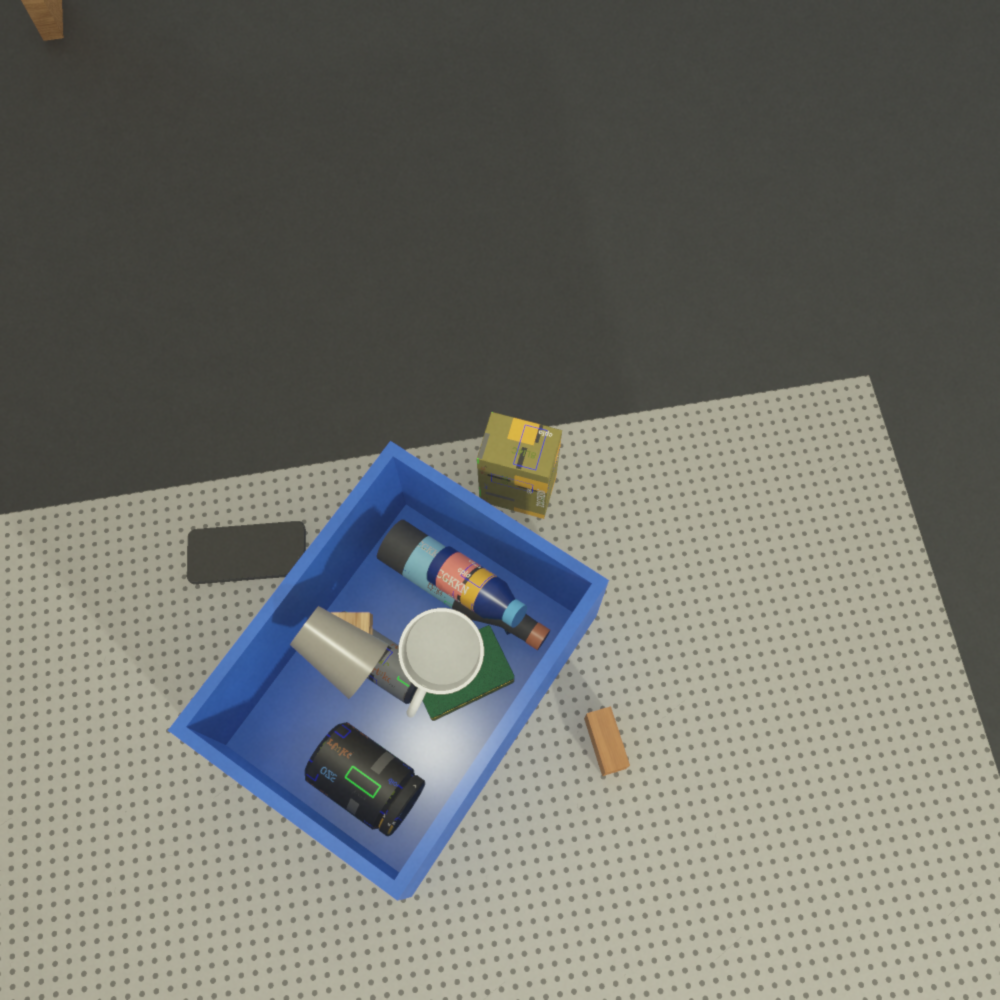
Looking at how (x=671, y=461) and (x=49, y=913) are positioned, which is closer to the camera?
(x=49, y=913)

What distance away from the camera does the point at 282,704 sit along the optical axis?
1.271 meters

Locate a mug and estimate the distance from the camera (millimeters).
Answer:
(439, 653), 1198 millimeters

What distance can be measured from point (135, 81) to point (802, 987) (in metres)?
2.287

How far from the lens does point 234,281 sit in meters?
2.219

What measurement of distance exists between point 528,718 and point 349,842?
0.261 m

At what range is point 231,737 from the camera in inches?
49.47

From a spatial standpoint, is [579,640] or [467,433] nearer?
[579,640]

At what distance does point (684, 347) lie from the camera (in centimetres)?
216.0

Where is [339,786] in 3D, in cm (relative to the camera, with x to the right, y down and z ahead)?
(-18.0, 32.2, 116.6)

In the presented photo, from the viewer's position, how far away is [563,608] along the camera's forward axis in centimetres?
130.9

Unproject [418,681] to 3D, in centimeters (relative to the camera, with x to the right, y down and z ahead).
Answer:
(-8.9, 19.8, 112.8)

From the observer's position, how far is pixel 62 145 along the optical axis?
7.681ft

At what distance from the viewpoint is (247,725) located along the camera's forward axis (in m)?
1.262

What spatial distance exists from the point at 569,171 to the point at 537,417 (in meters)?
0.605

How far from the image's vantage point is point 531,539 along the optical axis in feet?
3.824

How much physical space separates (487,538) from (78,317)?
1353mm

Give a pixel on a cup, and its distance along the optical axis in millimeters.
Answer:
(338,650), 1106 millimeters

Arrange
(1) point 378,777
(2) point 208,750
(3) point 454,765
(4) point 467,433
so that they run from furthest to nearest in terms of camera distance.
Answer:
(4) point 467,433
(3) point 454,765
(1) point 378,777
(2) point 208,750
